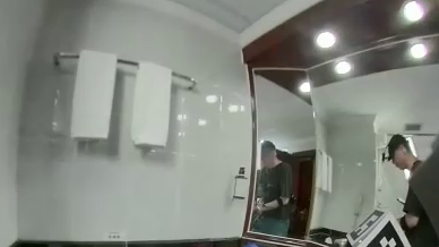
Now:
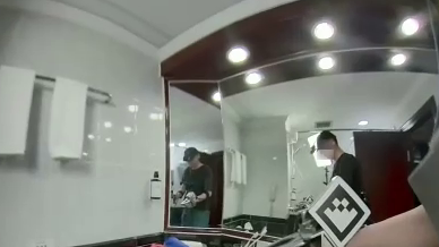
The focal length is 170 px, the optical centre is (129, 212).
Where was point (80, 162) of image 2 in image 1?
[164, 151]
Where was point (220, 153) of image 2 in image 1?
[309, 153]
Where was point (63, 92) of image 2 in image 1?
[147, 77]
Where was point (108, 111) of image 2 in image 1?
[191, 99]
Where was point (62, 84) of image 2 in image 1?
[145, 68]
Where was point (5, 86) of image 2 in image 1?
[86, 70]
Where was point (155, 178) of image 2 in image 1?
[240, 175]
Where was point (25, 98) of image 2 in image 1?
[108, 81]
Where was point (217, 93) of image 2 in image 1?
[306, 83]
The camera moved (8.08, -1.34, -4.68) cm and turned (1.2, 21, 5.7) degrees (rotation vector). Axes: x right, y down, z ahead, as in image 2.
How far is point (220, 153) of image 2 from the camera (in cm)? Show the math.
In image 1: (309, 153)
Lens distortion: too large to triangulate
Estimated depth ≈ 104.2 cm
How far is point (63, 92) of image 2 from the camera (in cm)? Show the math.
In image 1: (147, 77)
Lens distortion: too large to triangulate
Estimated depth ≈ 59.5 cm
